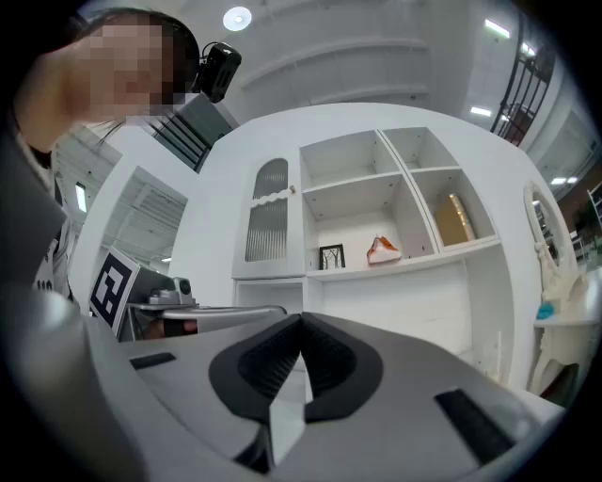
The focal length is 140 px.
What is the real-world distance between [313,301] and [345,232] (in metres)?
0.373

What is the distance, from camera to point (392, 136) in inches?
20.79

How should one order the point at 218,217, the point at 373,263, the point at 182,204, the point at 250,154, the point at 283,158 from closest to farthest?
1. the point at 373,263
2. the point at 283,158
3. the point at 218,217
4. the point at 250,154
5. the point at 182,204

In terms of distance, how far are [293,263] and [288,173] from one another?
38.7 cm

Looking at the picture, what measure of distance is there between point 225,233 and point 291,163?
690 millimetres

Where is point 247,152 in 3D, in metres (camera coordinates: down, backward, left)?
(-0.921, -1.310, 0.563)

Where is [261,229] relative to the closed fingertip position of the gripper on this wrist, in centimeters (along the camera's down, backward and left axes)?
(-9.5, -42.3, 14.7)

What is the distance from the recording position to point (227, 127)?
2.597m

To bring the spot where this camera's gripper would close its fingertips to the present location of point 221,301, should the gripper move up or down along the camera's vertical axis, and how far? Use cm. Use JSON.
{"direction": "down", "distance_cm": 32.6}

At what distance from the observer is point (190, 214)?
4.329 ft

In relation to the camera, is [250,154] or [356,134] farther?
[250,154]

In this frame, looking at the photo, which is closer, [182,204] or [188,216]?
[188,216]

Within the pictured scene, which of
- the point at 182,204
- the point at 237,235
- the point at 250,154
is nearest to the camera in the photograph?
the point at 237,235

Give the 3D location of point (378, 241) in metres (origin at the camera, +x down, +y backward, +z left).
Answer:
(0.003, -0.354, -0.208)

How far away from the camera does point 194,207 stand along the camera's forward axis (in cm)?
133.0

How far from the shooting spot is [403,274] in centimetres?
51.2

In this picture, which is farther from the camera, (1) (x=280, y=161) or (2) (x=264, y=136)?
(2) (x=264, y=136)

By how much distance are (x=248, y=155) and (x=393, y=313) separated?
167.4 cm

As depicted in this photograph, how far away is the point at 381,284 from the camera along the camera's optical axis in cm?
53.4

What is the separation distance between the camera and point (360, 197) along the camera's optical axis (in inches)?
21.79

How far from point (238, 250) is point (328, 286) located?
1.353 feet

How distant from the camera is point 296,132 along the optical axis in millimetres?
1150

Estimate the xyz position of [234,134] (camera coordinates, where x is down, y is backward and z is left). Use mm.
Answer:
(-1651, -1787, 1034)

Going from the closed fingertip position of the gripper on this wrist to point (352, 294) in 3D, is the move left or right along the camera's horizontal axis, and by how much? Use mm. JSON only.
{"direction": "right", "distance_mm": 225}

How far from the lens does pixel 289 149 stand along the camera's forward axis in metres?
0.644

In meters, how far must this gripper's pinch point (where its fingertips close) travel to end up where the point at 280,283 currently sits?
0.351

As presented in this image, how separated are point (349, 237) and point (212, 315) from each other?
2.095 feet
